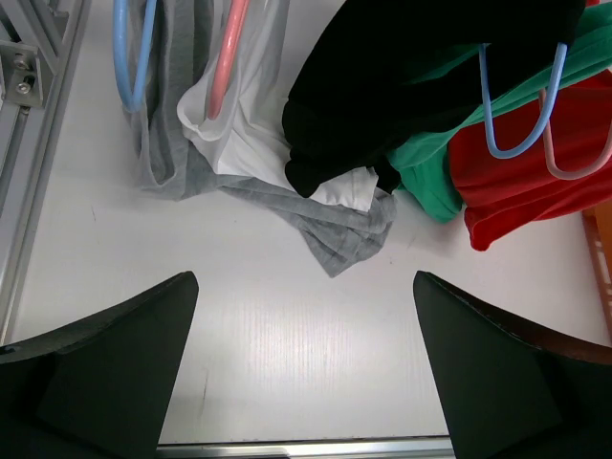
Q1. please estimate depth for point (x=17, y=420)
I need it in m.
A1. Roughly 0.061 m from the viewpoint.

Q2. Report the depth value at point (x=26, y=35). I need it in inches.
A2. 13.1 in, roughly.

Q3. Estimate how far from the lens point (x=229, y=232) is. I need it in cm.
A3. About 42.9 cm.

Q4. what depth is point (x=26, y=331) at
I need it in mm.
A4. Point (x=26, y=331) sits about 348 mm away.

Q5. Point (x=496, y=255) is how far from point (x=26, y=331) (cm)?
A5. About 56.8 cm apart.

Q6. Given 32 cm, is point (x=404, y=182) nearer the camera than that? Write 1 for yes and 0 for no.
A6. 0

